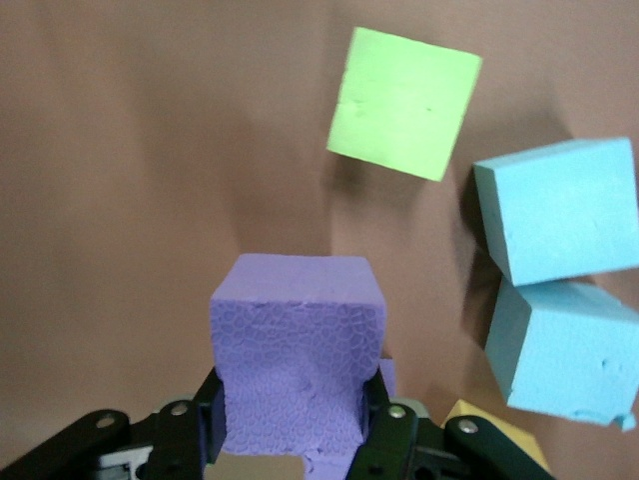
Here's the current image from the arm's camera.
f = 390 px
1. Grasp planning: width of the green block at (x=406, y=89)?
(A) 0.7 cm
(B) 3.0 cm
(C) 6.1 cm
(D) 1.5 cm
C
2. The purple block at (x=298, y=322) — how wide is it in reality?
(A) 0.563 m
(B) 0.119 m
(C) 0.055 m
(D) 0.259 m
C
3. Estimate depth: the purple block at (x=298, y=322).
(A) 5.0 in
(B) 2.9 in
A
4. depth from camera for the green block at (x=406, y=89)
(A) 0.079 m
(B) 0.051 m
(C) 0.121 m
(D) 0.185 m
D
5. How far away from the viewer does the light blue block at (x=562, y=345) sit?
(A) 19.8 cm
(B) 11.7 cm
A
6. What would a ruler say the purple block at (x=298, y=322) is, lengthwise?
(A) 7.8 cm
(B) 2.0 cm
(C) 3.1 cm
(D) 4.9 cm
A
